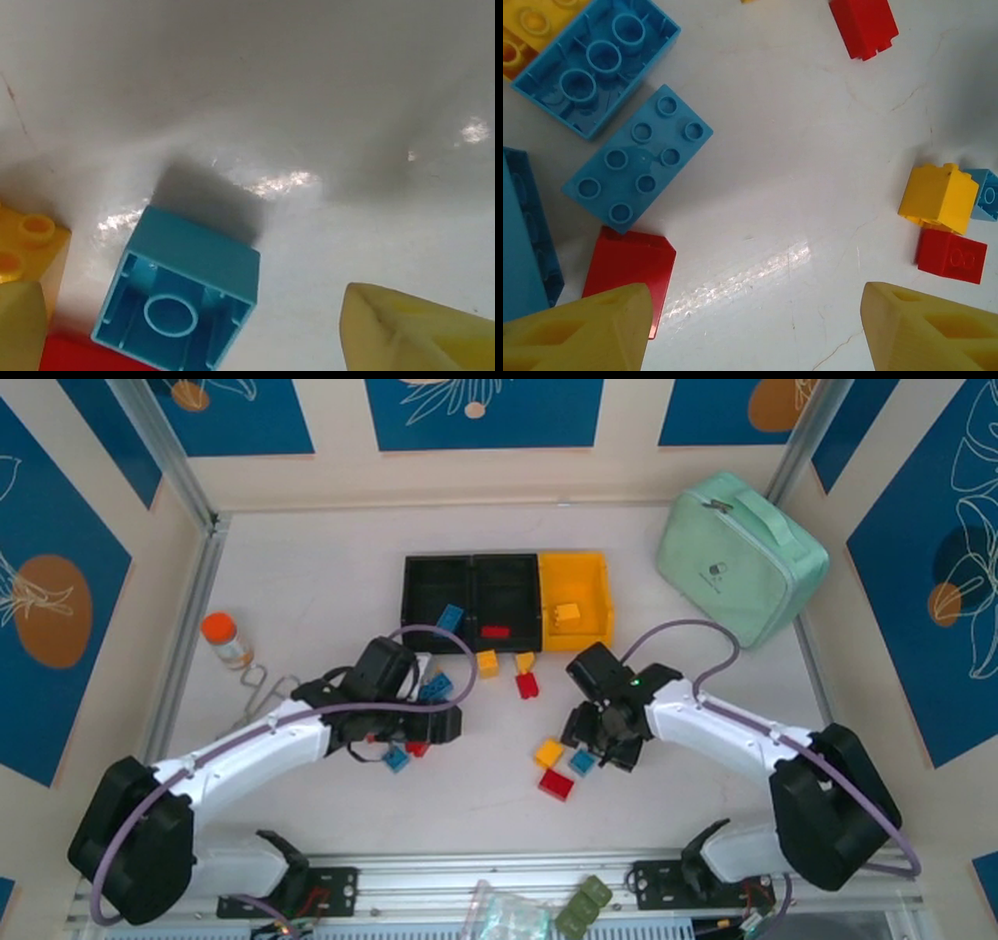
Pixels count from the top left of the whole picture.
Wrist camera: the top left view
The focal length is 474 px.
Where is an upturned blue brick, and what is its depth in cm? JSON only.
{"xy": [178, 293], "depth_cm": 10.9}
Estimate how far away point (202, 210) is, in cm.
12.3
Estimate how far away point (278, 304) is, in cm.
13.1
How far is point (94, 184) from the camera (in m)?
0.126
